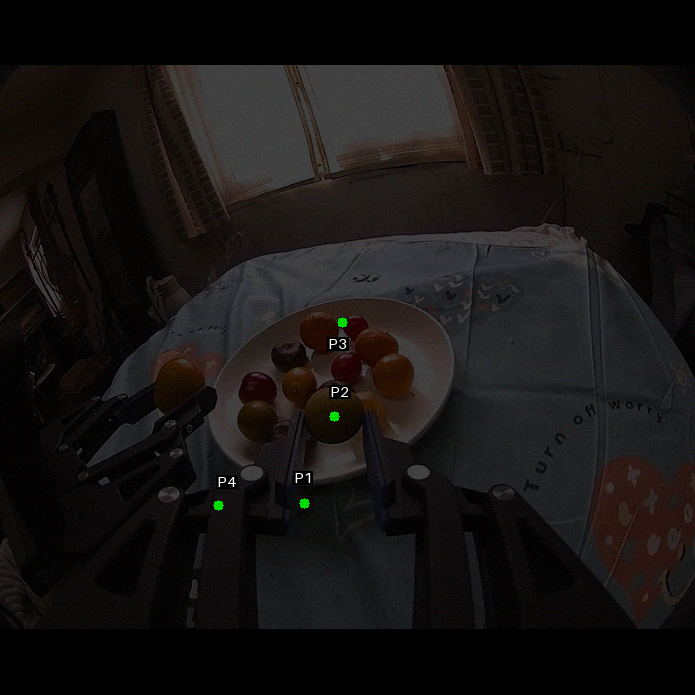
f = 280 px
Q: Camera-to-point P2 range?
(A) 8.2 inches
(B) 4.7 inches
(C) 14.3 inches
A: (B)
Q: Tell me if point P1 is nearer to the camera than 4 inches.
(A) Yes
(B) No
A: (B)
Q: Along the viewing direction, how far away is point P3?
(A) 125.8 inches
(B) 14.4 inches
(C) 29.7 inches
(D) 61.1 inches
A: (B)
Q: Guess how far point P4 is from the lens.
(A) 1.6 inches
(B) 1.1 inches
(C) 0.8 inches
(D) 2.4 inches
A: (D)
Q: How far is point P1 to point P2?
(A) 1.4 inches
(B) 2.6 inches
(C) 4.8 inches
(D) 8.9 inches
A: (C)
